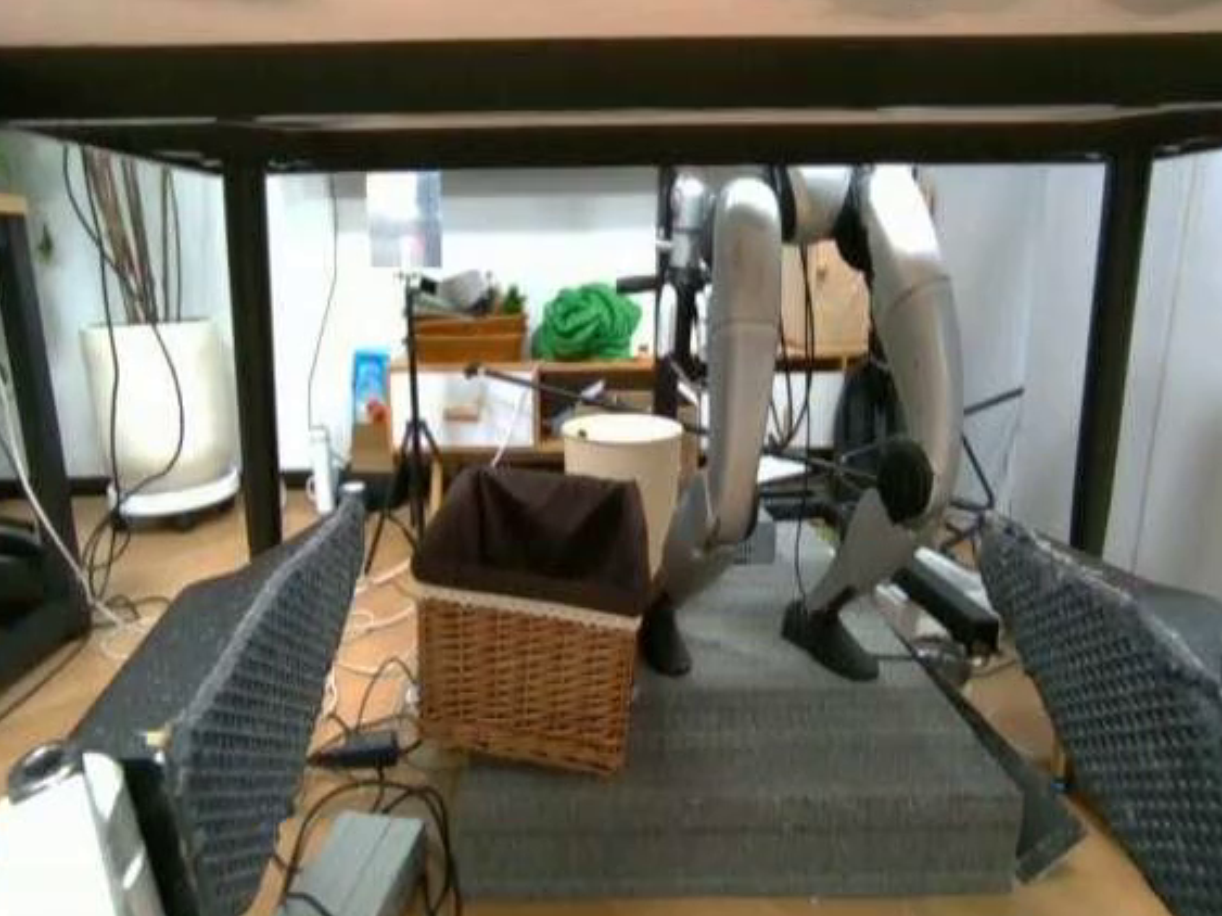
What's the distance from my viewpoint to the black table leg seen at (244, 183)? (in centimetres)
roughly 83.3 centimetres
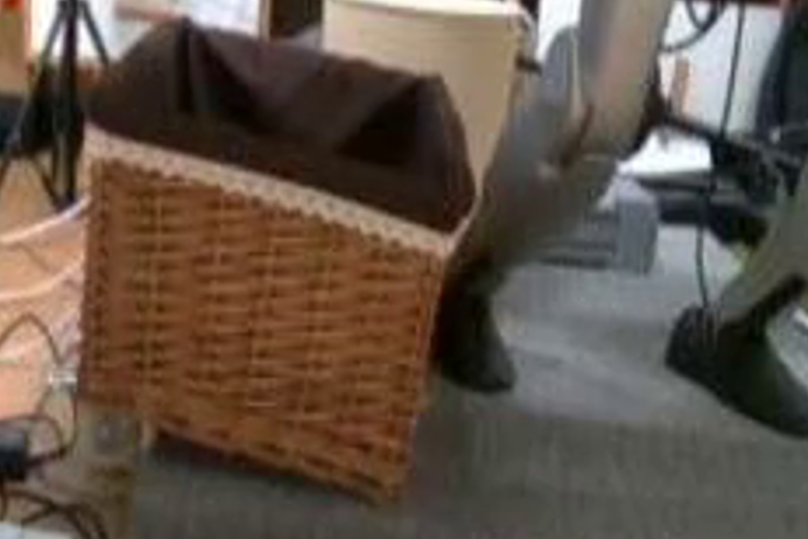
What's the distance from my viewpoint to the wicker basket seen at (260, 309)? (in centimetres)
roughly 94.2 centimetres
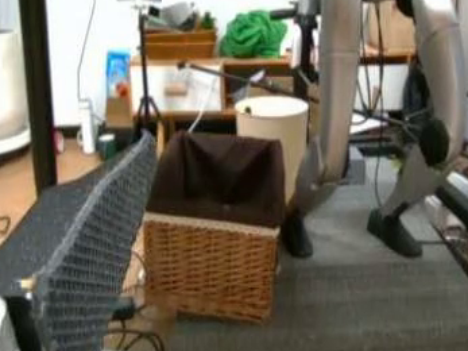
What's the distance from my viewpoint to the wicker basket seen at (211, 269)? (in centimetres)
roughly 99.0 centimetres
